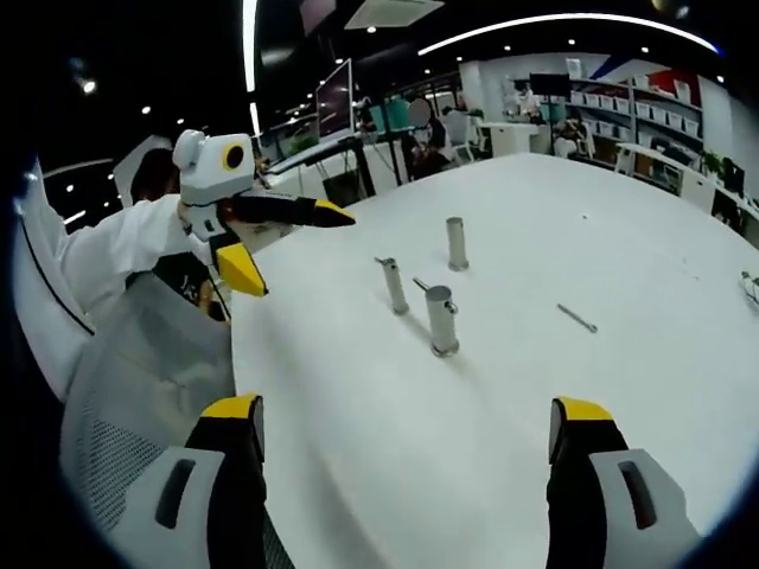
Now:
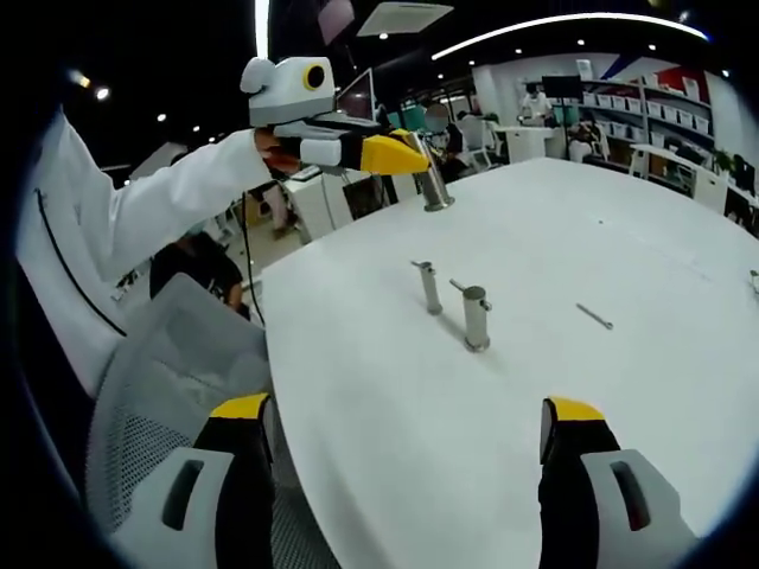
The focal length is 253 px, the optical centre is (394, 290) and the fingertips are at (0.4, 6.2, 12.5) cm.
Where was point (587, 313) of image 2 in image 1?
[569, 314]
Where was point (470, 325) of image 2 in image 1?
[435, 328]
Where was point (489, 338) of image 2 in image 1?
[457, 342]
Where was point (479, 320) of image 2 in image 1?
[445, 323]
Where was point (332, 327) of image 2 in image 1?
[294, 328]
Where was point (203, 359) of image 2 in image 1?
[170, 360]
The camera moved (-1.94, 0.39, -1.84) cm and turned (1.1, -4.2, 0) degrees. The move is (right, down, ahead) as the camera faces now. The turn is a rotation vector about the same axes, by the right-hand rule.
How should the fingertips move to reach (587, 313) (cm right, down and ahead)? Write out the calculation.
Match in image 1: (569, 314)
Lens distortion: too large to triangulate
Depth: about 21.7 cm
Right of the camera: about 21.1 cm
Down from the camera: about 2.5 cm
Offset = (right, down, depth) - fingertips = (21.1, 2.5, 21.7) - (0.4, 6.2, 12.5) = (20.7, -3.7, 9.2) cm
Between the fingers? no
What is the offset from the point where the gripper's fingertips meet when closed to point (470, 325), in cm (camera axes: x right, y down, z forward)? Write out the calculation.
Match in image 1: (435, 328)
Lens distortion: too large to triangulate
Depth: about 21.5 cm
Right of the camera: about 6.7 cm
Down from the camera: about 3.1 cm
Offset = (right, down, depth) - fingertips = (6.7, 3.1, 21.5) - (0.4, 6.2, 12.5) = (6.3, -3.1, 9.0) cm
Between the fingers? no
